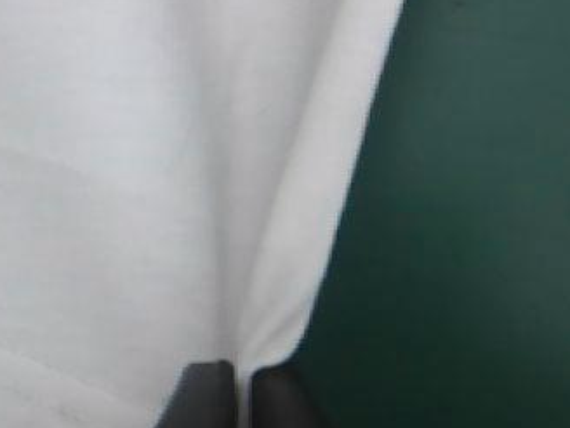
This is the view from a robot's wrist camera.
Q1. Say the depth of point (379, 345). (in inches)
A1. The depth is 7 inches.

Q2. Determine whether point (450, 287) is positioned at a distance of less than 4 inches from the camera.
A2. No

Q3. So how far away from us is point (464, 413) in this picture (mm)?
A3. I'd say 167 millimetres.

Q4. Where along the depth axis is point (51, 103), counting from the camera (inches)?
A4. Approximately 7 inches.

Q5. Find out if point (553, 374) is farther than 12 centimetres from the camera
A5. Yes

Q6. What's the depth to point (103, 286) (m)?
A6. Its depth is about 0.17 metres.

